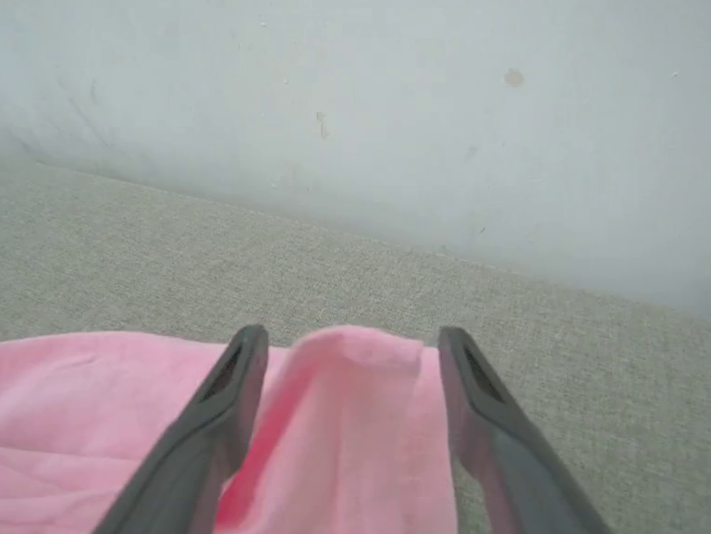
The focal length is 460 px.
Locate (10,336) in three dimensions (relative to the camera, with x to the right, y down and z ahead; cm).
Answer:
(-16.1, 3.2, 20.7)

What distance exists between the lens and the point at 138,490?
0.065m

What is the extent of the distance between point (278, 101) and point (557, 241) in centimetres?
20.8

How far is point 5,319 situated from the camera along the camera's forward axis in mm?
216

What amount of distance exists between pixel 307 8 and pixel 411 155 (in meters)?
0.105

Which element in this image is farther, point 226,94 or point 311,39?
point 226,94

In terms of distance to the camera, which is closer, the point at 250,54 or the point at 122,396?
the point at 122,396

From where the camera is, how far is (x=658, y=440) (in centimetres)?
16.4

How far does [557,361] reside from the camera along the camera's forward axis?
192mm

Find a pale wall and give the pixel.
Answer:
(411, 89)

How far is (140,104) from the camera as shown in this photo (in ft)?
1.199

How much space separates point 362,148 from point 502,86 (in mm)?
101

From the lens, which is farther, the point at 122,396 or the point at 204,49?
the point at 204,49

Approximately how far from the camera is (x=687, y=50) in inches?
7.92

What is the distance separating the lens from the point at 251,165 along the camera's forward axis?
0.367 meters

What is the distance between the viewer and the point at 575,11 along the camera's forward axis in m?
0.207

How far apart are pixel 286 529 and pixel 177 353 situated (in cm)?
8.6

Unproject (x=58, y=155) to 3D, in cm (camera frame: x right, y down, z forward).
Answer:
(-30.9, -11.5, 47.1)
